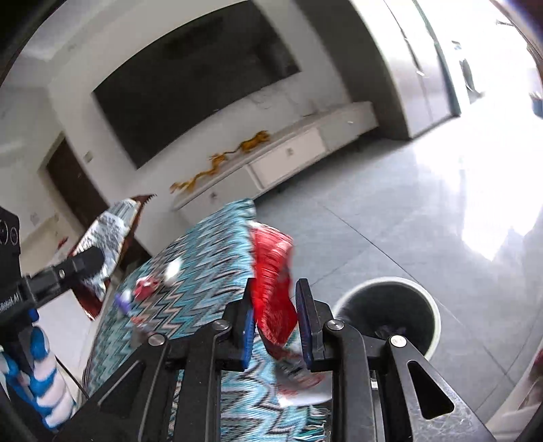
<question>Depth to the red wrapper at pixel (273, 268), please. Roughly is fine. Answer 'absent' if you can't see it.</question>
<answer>The photo places the red wrapper at pixel (273, 268) at a depth of 10 cm.</answer>
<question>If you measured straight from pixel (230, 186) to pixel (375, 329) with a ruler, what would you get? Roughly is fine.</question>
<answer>Pixel (375, 329) lies at a distance from pixel (230, 186) of about 126 cm.</answer>
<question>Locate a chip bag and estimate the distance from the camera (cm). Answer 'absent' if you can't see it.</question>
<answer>(110, 227), 11 cm</answer>
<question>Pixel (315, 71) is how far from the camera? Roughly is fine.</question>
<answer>Along the camera's viewing axis, pixel (315, 71) is 144 cm out.</answer>
